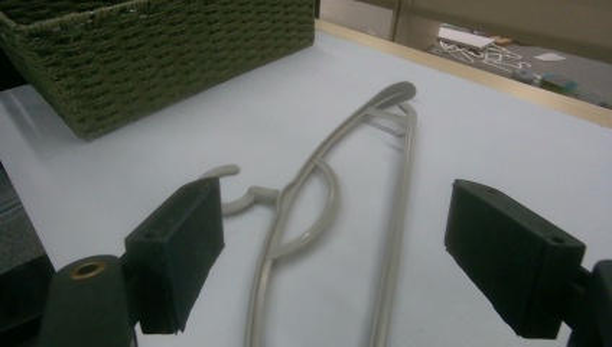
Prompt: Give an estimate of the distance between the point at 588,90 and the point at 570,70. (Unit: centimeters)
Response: 24.4 cm

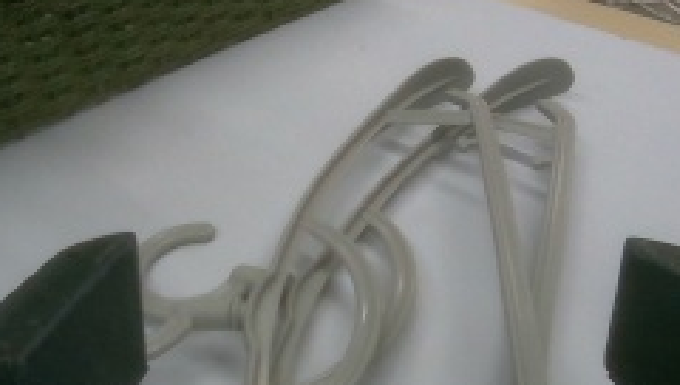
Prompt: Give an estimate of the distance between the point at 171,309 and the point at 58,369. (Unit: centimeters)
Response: 19.7 cm

